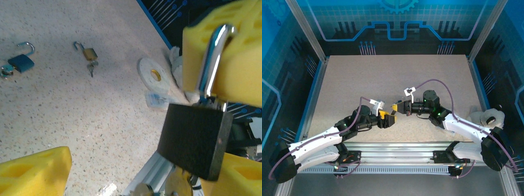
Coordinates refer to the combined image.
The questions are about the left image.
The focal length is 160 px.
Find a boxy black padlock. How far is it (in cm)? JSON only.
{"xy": [194, 141], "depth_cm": 6.4}
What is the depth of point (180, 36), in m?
0.670
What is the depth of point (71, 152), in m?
0.237
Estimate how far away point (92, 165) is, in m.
0.247
